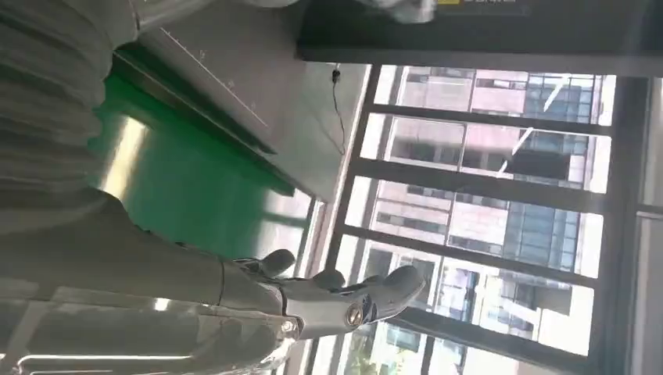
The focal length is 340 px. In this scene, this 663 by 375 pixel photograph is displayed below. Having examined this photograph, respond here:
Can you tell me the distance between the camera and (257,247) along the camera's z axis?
2.052 feet
